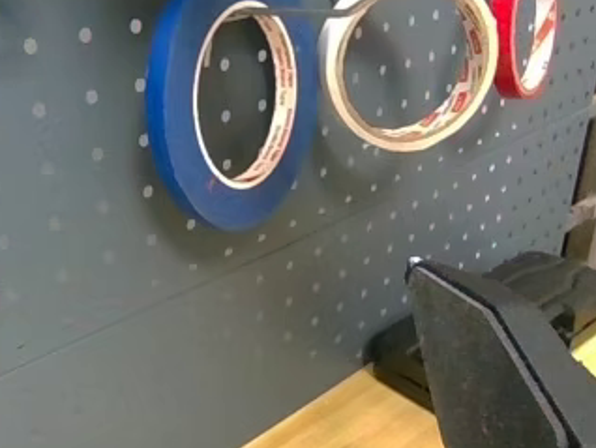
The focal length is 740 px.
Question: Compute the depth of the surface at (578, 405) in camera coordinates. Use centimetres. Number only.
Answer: 9.1

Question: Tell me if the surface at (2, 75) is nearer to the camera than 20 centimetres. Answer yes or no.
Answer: no

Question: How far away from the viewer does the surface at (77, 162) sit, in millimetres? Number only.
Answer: 285

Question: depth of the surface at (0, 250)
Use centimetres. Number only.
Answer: 26.8

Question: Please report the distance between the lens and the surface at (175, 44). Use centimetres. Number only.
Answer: 29.3

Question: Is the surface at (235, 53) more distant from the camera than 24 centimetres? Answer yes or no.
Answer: yes

